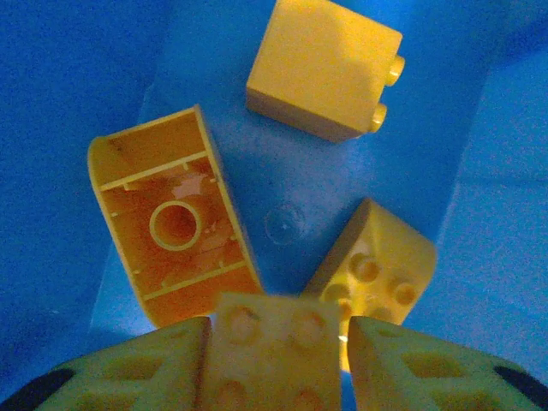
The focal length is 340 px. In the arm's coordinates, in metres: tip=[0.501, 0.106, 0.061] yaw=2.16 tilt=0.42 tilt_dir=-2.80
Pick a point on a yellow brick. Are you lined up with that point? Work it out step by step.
Yellow brick: pixel (270, 354)
Going straight down, the gripper lands at: (280, 333)
Gap right in the image: about -0.004 m
Gap up in the image: about 0.004 m
Image right, in the arm's axes = (cos(yaw), sin(yaw)) = (cos(2.16), sin(2.16)) = (-0.556, 0.831)
Image up, in the arm's axes = (-sin(yaw), cos(yaw)) = (-0.831, -0.556)
Move = gap right * image right + gap up * image up = -0.004 * (-0.556, 0.831) + 0.004 * (-0.831, -0.556) = (-0.001, -0.006) m
New position = tip + move = (0.501, 0.106) + (-0.001, -0.006) = (0.500, 0.100) m
Distance to move = sqrt((-0.001)^2 + (-0.006)^2) = 0.006 m
Lined up (within 0.02 m)? 0.006 < 0.02, so yes
